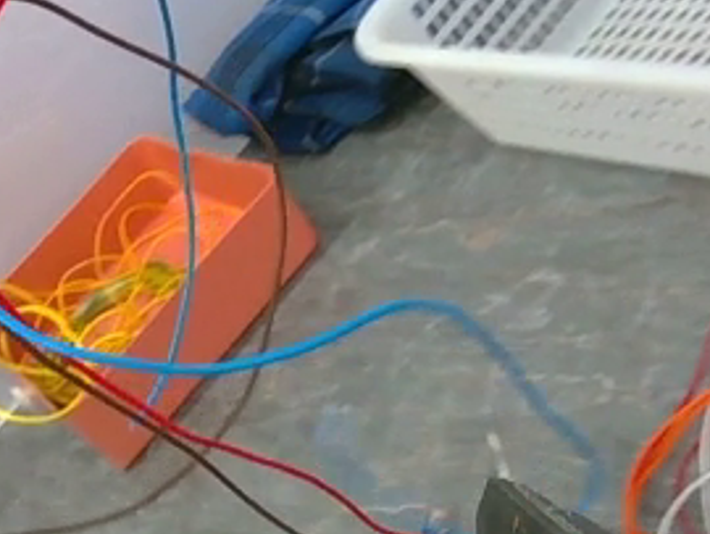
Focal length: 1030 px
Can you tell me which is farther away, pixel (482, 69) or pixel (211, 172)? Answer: pixel (211, 172)
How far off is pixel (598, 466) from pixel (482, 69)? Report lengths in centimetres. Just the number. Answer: 19.4
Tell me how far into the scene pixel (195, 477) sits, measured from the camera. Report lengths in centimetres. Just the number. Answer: 57.0
